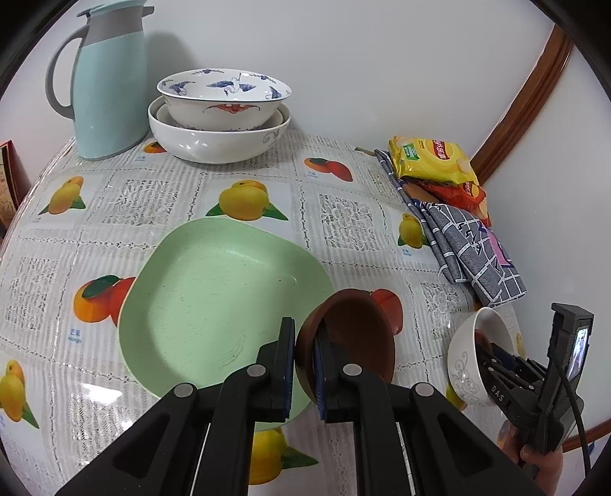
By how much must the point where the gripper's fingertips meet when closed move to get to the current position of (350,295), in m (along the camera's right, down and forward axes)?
(0.027, -0.018, -0.005)

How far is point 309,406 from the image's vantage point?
16.3 centimetres

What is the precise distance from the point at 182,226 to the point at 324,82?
369 millimetres

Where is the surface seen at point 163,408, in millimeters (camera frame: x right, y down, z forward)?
(-43, 44, 54)

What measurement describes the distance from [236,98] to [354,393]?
0.403 m

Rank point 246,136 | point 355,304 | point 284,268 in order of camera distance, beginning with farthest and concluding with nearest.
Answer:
1. point 246,136
2. point 284,268
3. point 355,304

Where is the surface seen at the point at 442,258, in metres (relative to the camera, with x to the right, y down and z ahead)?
(0.212, -0.011, 0.309)

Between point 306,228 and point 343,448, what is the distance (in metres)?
0.223

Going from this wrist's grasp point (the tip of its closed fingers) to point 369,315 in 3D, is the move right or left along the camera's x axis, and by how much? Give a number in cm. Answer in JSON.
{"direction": "right", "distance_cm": 4.1}

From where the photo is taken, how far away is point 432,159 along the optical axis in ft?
1.180

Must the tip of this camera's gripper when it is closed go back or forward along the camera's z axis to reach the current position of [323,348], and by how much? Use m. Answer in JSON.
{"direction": "back", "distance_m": 0.039}

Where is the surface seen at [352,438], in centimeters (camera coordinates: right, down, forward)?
(4.3, 14.6, 15.6)

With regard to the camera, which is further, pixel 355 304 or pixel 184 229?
pixel 184 229

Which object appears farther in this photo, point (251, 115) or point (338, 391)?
point (251, 115)

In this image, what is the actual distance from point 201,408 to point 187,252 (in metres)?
0.140

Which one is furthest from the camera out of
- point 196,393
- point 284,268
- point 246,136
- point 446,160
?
point 446,160

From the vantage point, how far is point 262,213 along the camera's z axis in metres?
0.247

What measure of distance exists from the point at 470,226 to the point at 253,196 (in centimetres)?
36.7

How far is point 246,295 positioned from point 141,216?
0.143 m

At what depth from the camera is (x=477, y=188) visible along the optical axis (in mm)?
405

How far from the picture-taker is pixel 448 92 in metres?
0.339

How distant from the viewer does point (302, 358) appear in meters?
0.100

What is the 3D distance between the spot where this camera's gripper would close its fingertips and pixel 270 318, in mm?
55

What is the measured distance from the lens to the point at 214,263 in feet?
0.609

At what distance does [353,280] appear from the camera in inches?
9.57

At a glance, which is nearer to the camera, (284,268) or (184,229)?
(184,229)

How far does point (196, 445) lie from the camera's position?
53mm
